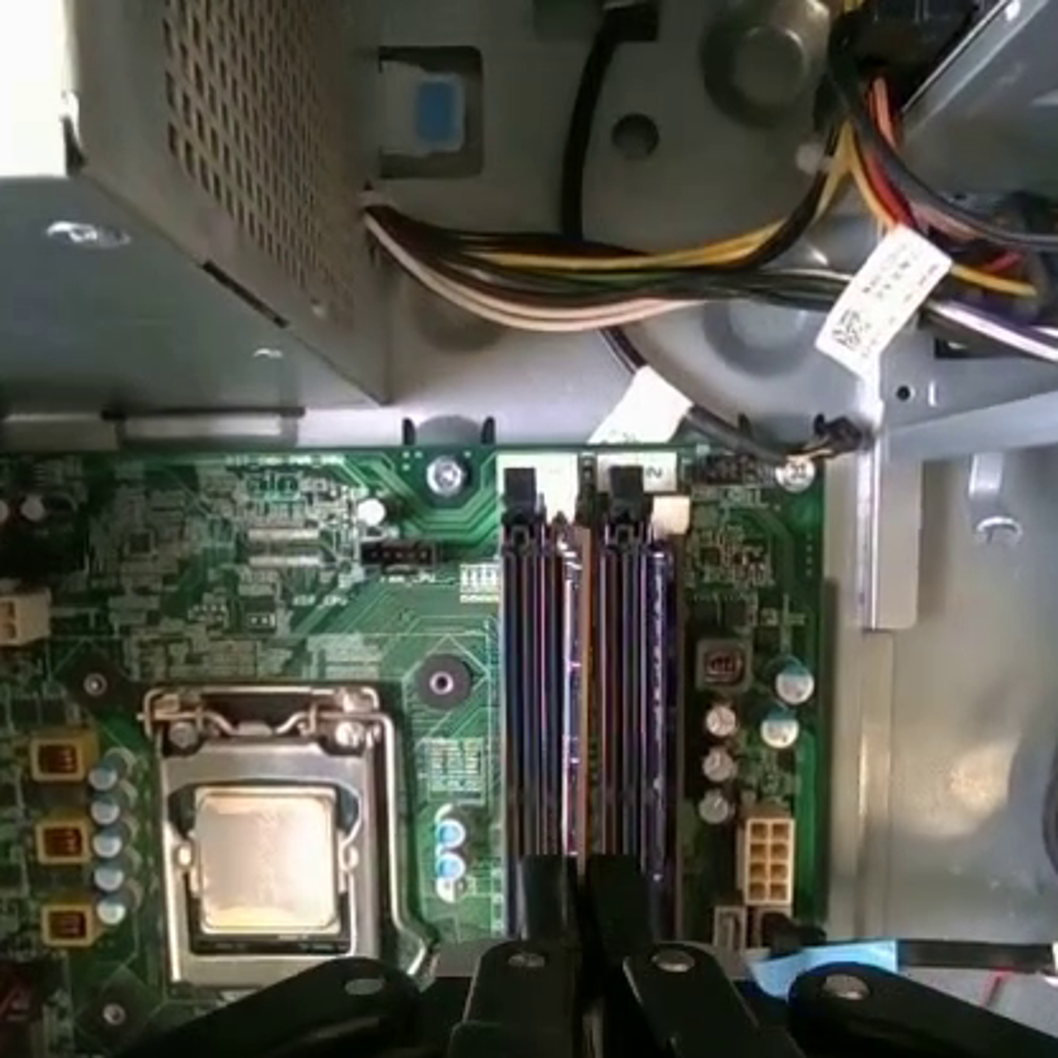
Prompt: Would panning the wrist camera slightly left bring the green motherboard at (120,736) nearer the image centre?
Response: yes

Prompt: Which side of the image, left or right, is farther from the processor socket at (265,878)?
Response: right

